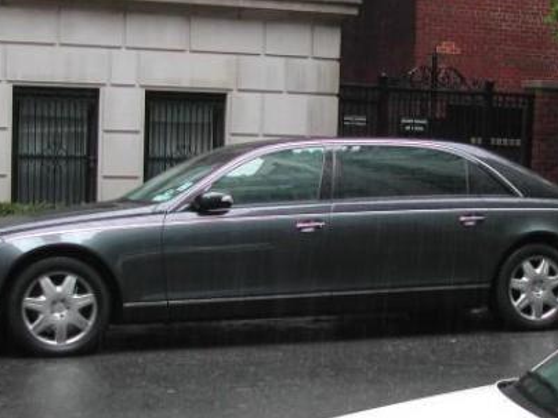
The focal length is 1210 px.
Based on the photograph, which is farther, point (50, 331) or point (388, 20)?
point (388, 20)

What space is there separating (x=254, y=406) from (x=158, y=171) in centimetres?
986

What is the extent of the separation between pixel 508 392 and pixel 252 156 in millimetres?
6298

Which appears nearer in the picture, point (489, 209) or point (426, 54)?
point (489, 209)

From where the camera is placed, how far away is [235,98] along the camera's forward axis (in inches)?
672

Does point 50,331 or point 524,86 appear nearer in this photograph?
point 50,331

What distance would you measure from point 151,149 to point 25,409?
9759 mm

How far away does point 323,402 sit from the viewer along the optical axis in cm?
752

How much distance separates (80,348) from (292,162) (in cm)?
224

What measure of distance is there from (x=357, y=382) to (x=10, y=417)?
7.69ft

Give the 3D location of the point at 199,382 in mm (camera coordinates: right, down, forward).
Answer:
(-539, 1181, 8169)

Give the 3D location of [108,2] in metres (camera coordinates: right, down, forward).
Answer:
(-2.29, -2.79, 16.32)

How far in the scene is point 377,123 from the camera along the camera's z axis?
18083 millimetres

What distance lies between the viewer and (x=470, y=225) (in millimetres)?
9981

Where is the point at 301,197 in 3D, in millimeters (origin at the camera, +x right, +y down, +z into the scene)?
(183, -89, 9697)

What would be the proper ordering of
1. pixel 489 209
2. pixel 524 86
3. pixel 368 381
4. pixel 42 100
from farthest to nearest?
pixel 524 86
pixel 42 100
pixel 489 209
pixel 368 381

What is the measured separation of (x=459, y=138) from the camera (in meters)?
18.5

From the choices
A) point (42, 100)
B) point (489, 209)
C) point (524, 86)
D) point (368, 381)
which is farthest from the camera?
point (524, 86)

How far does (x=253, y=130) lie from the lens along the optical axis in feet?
56.5

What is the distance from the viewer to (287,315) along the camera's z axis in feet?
31.6

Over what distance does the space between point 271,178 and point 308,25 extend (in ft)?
26.7

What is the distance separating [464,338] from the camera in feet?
32.9

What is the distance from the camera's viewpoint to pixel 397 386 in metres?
8.02
